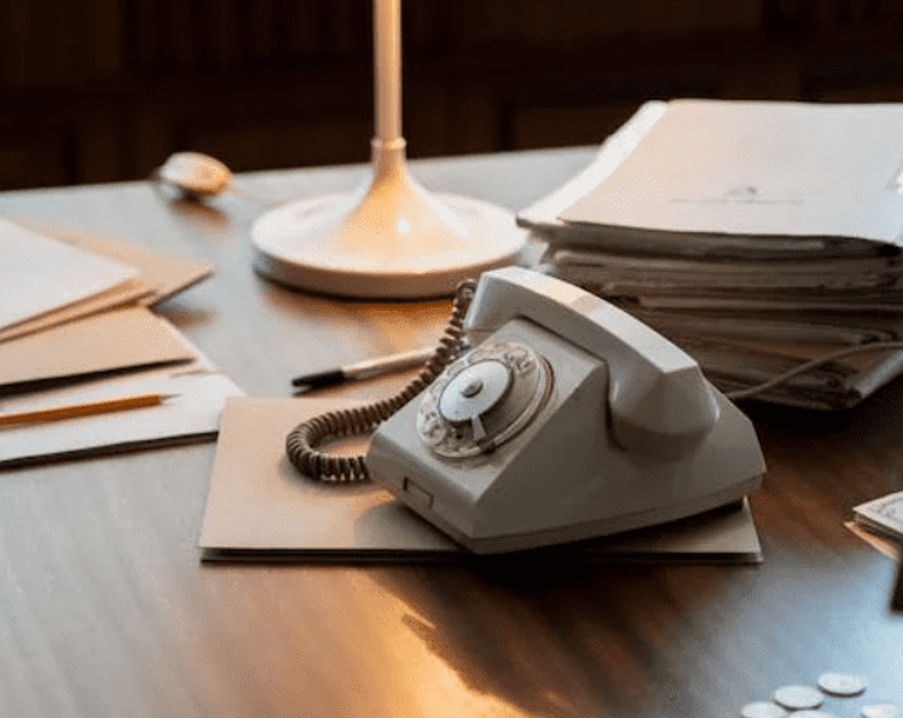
How wide is the black pen, for grasping purposes (meters)? Return JSON.
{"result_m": 0.01}

Who's farther from the camera here, the small white object on desk or the coiled phone cord? Return JSON.
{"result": "small white object on desk"}

How long is the paper document near x=373, y=513, measured along its longest visible side (meters)? Return JSON.
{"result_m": 0.32}

Let me know the depth of the paper document near x=373, y=513. In meters, please. Return JSON.
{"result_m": 1.61}

Estimate how far the small white object on desk near x=195, y=174 lies from the coiled phone cord near x=372, y=410 in the physical scene. In meters, please. Return JSON.
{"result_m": 0.58}

